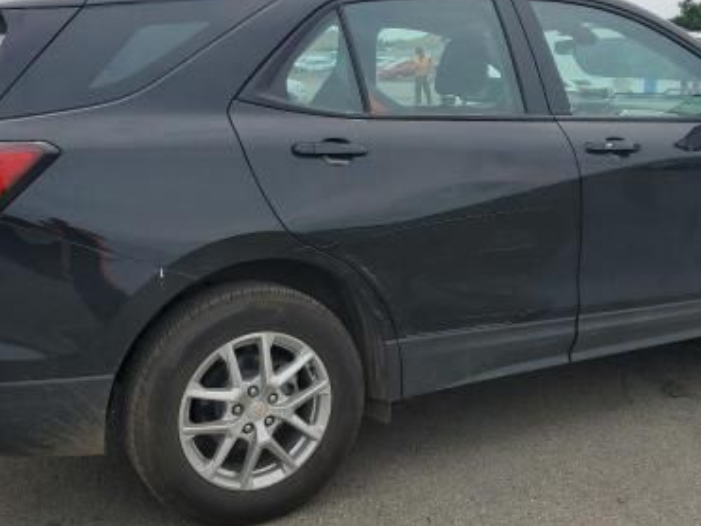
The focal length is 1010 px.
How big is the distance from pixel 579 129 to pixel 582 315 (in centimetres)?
68

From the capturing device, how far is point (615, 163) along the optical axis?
3678mm

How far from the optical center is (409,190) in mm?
3278

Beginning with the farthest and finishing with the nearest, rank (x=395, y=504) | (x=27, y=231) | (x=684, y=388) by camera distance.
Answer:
(x=684, y=388) → (x=395, y=504) → (x=27, y=231)

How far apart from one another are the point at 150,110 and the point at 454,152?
101 centimetres

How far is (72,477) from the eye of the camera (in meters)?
3.67

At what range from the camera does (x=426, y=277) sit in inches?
132

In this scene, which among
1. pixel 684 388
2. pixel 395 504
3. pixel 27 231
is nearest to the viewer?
pixel 27 231

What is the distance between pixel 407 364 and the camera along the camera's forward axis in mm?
3408

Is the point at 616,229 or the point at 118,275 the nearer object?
the point at 118,275

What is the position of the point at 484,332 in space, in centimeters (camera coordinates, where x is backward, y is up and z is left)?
(-353, -24, -47)

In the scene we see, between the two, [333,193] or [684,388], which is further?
[684,388]

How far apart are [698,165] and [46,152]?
2.44 m

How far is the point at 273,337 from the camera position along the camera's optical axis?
314 cm

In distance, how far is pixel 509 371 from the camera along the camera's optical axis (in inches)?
143

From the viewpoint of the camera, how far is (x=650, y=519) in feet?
10.5

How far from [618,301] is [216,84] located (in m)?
1.72

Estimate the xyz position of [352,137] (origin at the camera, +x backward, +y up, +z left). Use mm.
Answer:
(-3236, 403, -7)

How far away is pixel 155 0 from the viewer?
3.17 metres

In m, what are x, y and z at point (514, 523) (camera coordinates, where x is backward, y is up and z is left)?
(-3.21, -0.83, -0.52)

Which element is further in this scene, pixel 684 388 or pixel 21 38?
pixel 684 388

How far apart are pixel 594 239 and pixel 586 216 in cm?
10

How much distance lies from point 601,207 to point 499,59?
65cm
